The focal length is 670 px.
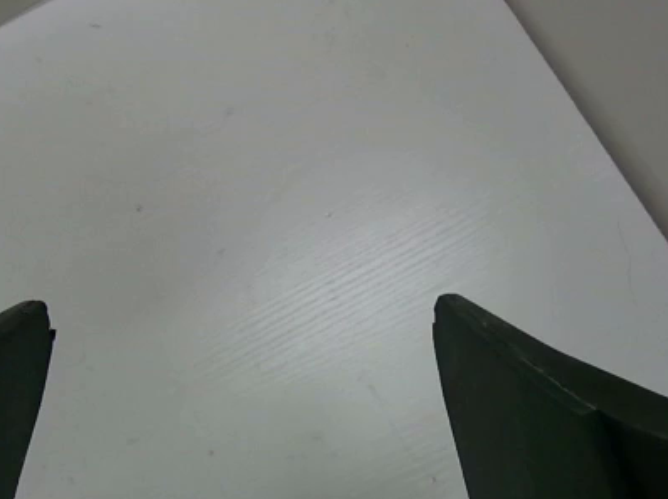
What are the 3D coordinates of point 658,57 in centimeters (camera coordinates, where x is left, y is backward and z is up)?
(-15.9, -34.1, 9.5)

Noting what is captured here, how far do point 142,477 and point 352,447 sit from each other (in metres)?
0.121

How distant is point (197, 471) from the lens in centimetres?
37.4

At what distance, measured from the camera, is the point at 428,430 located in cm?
37.4

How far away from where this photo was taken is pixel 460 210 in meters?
0.397

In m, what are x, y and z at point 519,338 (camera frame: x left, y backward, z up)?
(-0.031, -0.117, -0.015)

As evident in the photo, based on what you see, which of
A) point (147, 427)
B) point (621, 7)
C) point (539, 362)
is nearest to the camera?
point (539, 362)

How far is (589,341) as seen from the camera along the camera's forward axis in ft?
1.247

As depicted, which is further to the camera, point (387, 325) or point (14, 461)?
point (387, 325)

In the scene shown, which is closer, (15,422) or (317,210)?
(15,422)

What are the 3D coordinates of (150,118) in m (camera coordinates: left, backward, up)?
(0.118, -0.416, 0.084)

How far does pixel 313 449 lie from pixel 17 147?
0.269m

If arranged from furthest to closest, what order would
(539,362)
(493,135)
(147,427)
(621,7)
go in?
(493,135)
(147,427)
(621,7)
(539,362)

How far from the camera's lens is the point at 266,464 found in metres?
0.373

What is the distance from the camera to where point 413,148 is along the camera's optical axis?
0.405 meters

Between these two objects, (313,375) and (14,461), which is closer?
(14,461)

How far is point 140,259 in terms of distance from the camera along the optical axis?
0.399m

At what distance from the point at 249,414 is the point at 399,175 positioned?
6.48 inches

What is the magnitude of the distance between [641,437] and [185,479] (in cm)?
34.0

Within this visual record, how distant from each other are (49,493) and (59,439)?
0.031 m

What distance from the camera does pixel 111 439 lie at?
0.379m

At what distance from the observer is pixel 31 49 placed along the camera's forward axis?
1.410 ft

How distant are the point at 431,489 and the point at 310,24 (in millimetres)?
288
